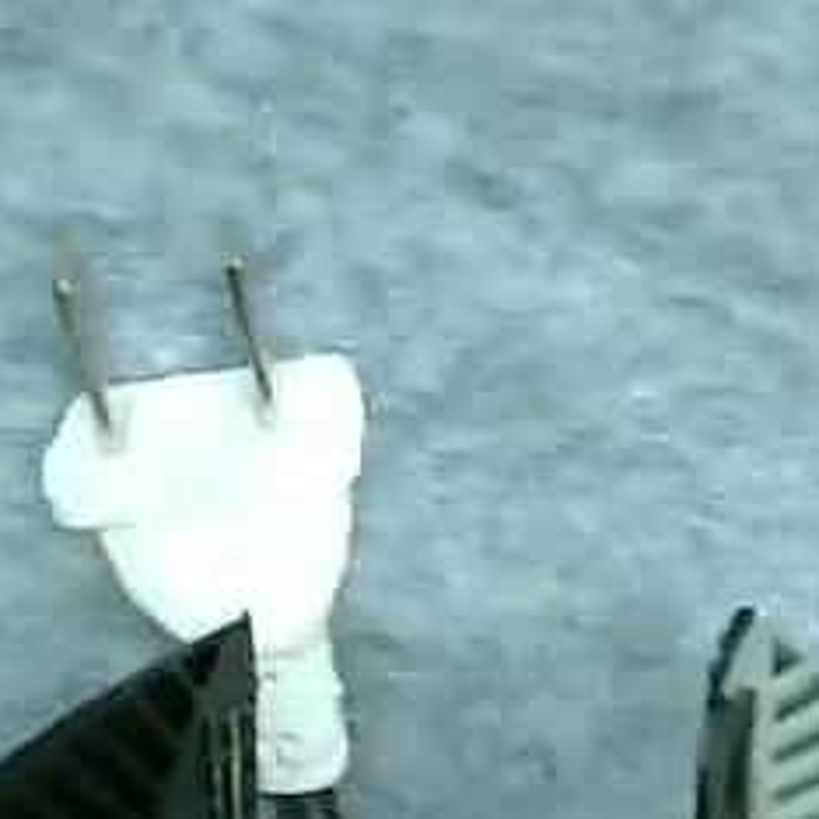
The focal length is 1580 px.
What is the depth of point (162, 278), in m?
0.128
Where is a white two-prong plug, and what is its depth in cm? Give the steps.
Location: (211, 481)
Edge pixels: (58, 519), (352, 532)
Size in the image = √((352 - 58)² + (532 - 519)²) = 294 px
Physical size ≈ 2.5 cm
Depth = focal length · physical size / size in the image = 1580 · 2.5 / 294 = 13.4 cm
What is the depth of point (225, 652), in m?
0.129
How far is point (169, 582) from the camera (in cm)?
13.8
